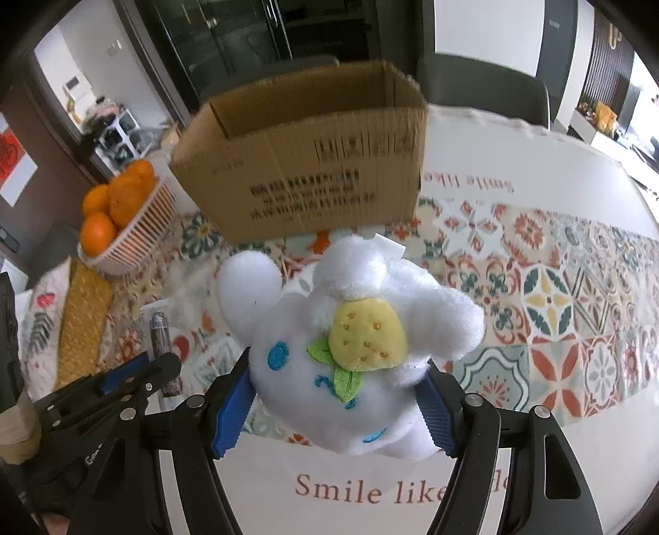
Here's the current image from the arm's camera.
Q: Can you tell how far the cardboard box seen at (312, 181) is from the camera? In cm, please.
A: 21.9 cm
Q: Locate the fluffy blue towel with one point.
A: I can't spot any fluffy blue towel.
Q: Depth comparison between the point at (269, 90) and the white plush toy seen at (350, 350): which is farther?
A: the point at (269, 90)
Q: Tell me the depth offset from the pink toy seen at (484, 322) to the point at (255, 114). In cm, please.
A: I don't see any pink toy in this image.
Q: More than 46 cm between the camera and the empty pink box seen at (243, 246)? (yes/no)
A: I'd need a view that shows the empty pink box, and this one doesn't.
